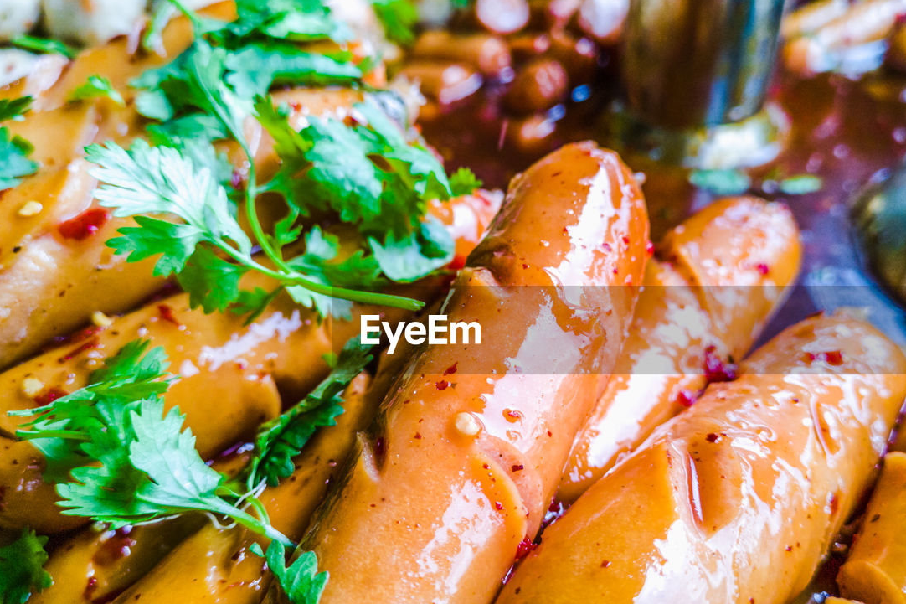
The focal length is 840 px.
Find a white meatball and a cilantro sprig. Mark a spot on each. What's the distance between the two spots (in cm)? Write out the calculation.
White meatball: pixel (94, 2), depth ≈ 23.7 cm
Cilantro sprig: pixel (306, 181), depth ≈ 16.7 cm
Gap across the image ≈ 9.8 cm
Depth gap = 23.7 - 16.7 = 7.0 cm
Total distance = √(gap across the image² + depth gap²) = √(9.8² + 7.0²) = 12.0 cm
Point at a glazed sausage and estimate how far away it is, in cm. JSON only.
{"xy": [687, 324], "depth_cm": 17.8}
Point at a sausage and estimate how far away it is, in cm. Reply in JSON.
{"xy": [693, 539], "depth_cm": 13.0}
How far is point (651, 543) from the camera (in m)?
0.13
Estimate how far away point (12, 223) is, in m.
0.16
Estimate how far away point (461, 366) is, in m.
0.14
